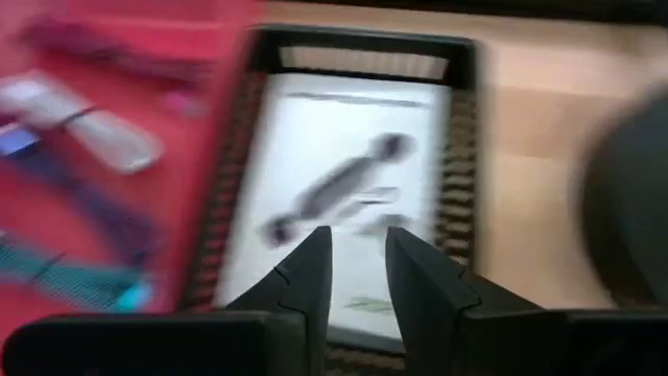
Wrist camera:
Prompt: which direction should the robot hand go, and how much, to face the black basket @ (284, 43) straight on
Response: 0.037 m to the left / 0.064 m up

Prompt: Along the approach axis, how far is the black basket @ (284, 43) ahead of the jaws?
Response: ~0.106 m

